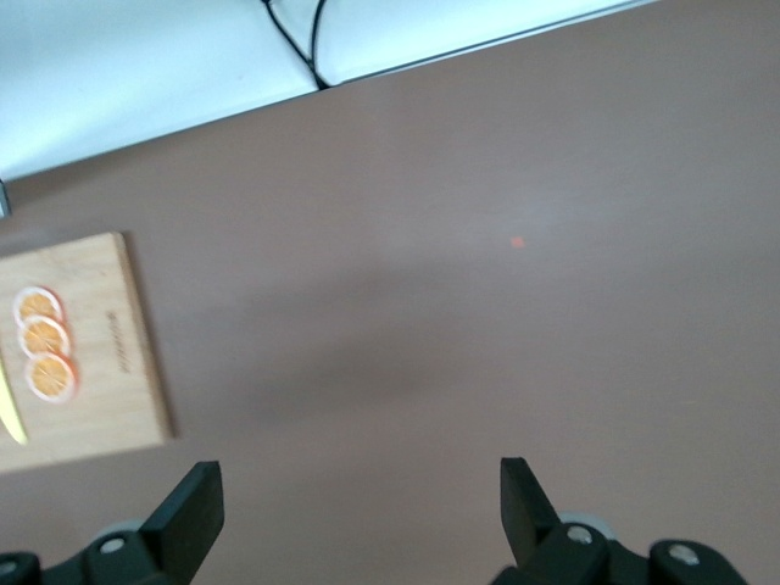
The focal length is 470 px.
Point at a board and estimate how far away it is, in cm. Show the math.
Location: (115, 413)
Endpoints: (49, 248), (85, 456)
Size in the image = sqrt((85 - 49)^2 + (456 - 248)^2) = 211 px
Real size ≈ 23.8 cm
Distance = focal length * real size / size in the image = 470 * 23.8 / 211 = 53.0 cm
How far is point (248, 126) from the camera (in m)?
0.492
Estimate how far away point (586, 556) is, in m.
0.097
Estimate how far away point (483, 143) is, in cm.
46.5
